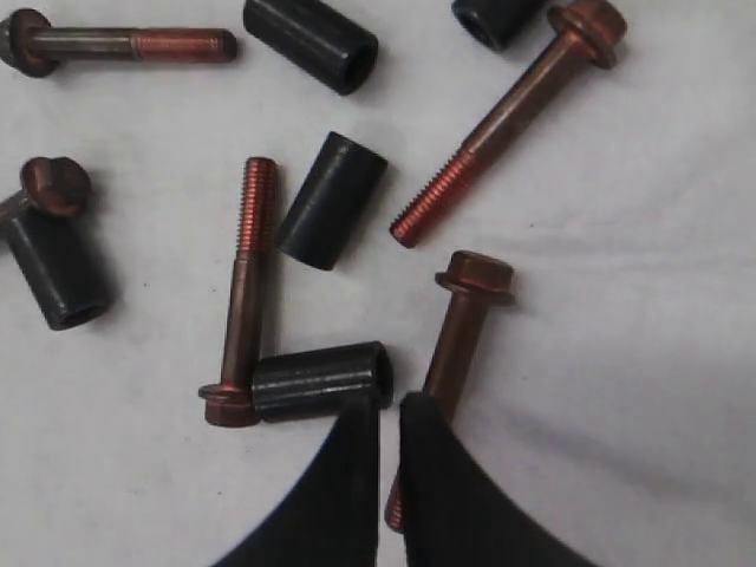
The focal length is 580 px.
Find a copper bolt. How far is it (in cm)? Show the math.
Pixel: (229, 408)
Edge pixels: (228, 427), (247, 161)
Size in pixels = √((247 − 228)² + (427 − 161)²) = 267 px
Real size ≈ 7.4 cm
Depth = focal length × real size / size in pixels = 580 × 7.4 / 267 = 16.1 cm
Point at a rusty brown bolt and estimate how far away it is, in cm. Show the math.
Pixel: (56, 186)
Edge pixels: (41, 157), (47, 214)
Size in pixels = √((47 − 41)² + (214 − 157)²) = 57 px
Real size ≈ 1.8 cm
Depth = focal length × real size / size in pixels = 580 × 1.8 / 57 = 18.3 cm
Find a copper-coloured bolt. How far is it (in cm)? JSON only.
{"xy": [32, 46], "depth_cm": 17.9}
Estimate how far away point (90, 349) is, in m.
0.19
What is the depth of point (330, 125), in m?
0.17
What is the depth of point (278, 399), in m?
0.15
